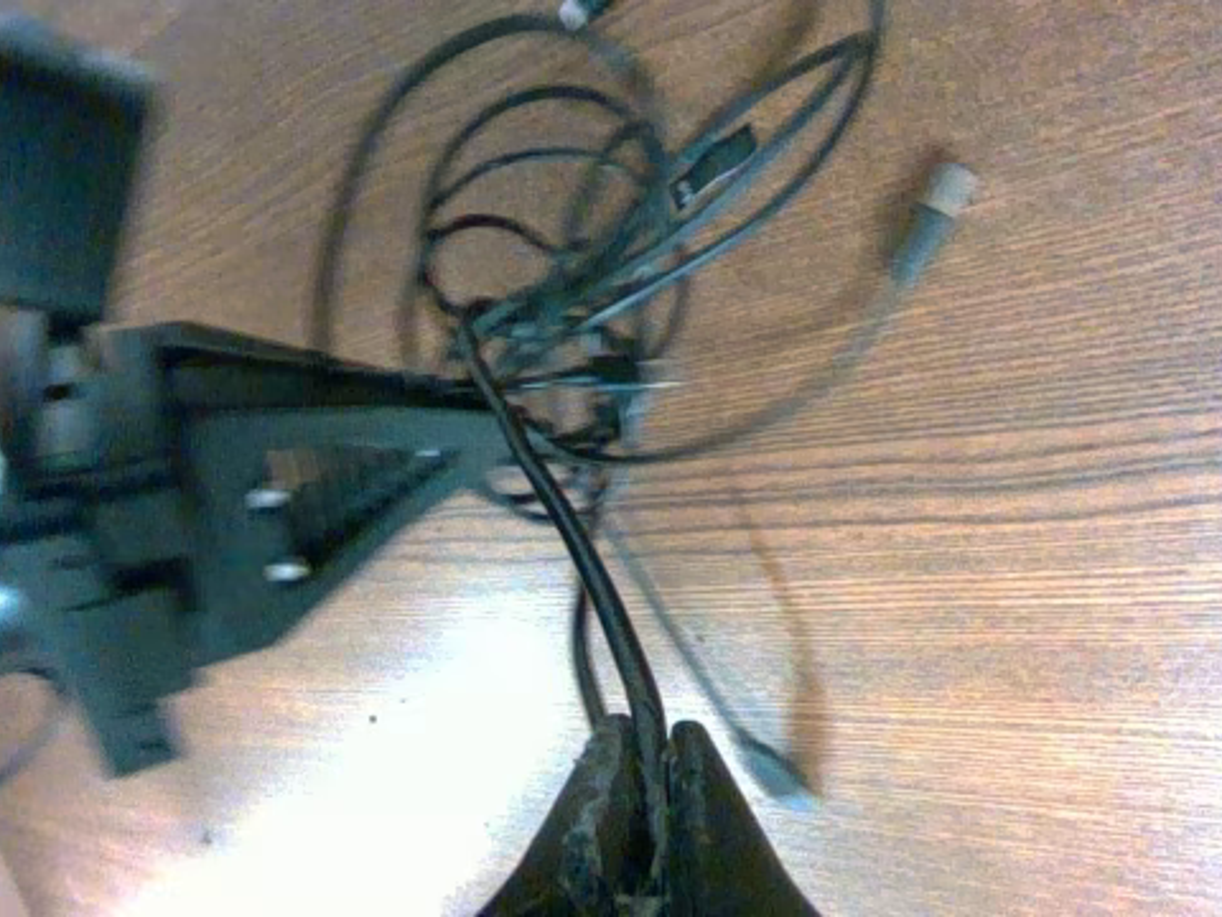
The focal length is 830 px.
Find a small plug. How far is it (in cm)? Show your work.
Position in the image: (955, 182)
Opposite edges: (900, 287), (961, 166)
Size in pixels = sqrt((961 - 900)^2 + (287 - 166)^2) = 136 px
True size ≈ 3.7 cm
Depth = focal length * true size / size in pixels = 830 * 3.7 / 136 = 22.6 cm
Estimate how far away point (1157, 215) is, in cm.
21.1
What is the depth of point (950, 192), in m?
0.233
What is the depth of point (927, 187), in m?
0.236
